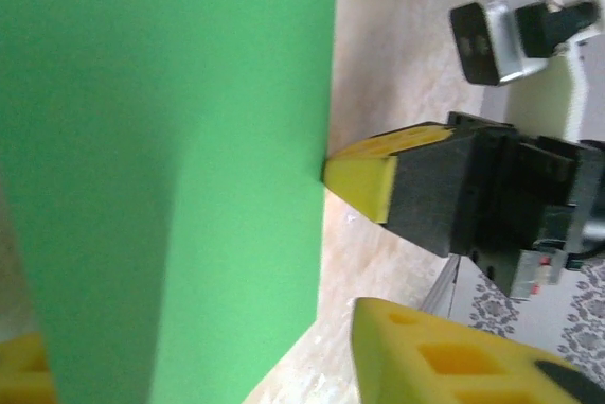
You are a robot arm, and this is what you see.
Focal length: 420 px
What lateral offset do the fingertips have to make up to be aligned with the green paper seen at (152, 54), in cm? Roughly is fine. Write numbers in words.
left three centimetres

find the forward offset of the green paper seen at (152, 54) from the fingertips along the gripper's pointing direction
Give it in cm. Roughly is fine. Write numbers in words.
five centimetres

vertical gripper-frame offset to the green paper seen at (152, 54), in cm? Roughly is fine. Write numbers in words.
up five centimetres

